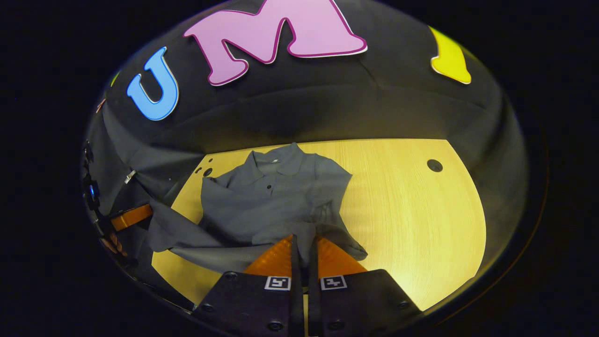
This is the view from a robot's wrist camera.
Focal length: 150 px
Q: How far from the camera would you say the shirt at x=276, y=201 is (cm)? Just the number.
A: 36.3
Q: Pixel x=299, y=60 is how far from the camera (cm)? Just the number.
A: 25.7
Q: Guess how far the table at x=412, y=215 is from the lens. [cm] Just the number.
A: 26.7
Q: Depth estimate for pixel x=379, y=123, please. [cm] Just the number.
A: 40.7
